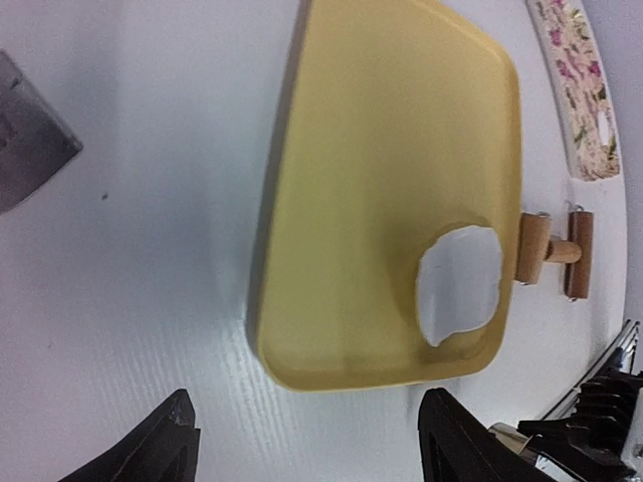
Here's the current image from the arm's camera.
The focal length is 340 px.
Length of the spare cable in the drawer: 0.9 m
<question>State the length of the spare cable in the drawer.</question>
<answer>0.9 m</answer>
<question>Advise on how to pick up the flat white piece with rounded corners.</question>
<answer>Grip it gently by its opposite edges and lift it straight up.</answer>
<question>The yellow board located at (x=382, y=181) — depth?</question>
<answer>22.3 cm</answer>
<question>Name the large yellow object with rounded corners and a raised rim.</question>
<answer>A shallow tray</answer>
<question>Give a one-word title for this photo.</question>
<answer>Tabletop</answer>
